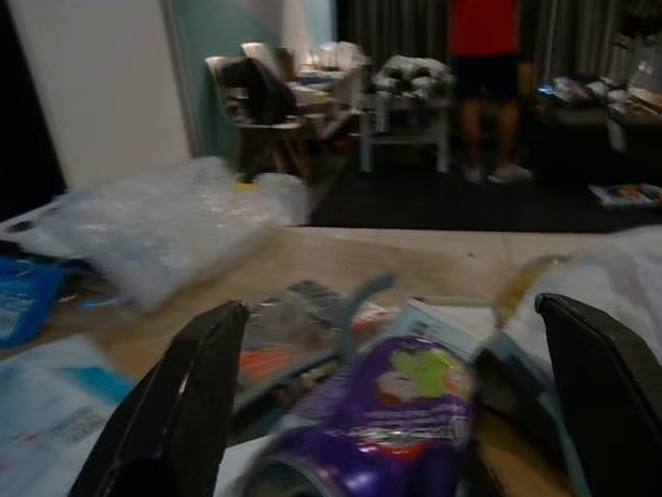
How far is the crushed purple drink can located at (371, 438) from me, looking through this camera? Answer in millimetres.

It's 193 mm away.

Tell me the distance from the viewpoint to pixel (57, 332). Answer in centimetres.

Estimated at 39.3 cm.

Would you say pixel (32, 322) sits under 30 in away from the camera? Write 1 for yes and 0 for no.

1

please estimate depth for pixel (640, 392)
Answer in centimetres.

The depth is 7.2 cm.

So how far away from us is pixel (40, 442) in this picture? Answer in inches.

Close to 9.5 in.

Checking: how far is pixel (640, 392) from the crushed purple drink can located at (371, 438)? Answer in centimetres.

Estimated: 13.5 cm.

